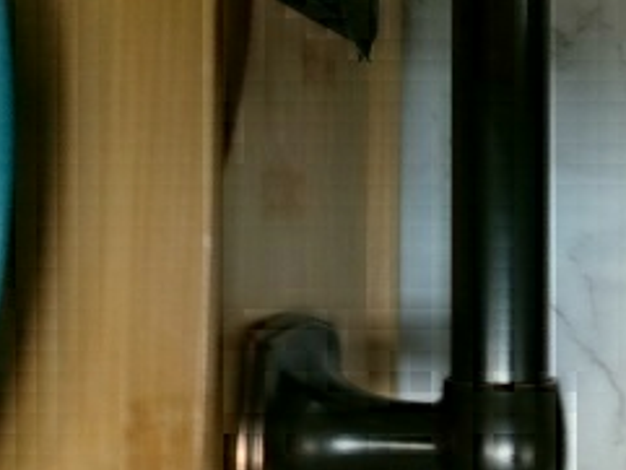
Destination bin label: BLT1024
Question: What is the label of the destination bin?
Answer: The destination bin label is BLT1024.

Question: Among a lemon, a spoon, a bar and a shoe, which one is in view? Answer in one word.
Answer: Bar

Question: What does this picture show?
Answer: A blurry close-up of a glossy dark bar with a curved mount, beside light wood surfaces and a pale marbled surface.

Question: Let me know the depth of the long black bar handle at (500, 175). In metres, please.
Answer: roughly 0.165 m

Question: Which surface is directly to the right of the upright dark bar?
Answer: The pale marbled surface

